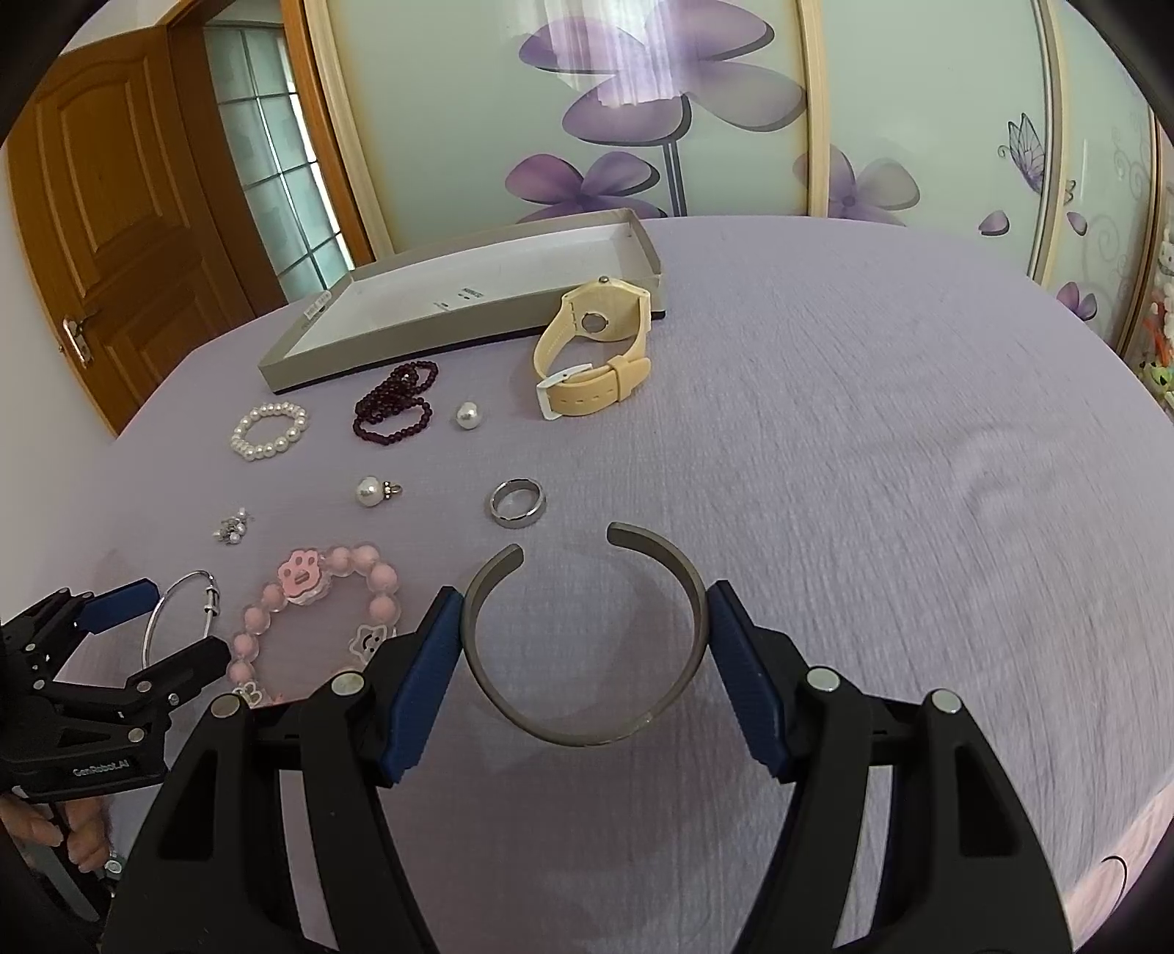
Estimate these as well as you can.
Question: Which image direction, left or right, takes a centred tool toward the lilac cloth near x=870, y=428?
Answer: right

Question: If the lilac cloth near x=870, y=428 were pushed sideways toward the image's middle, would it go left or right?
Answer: left

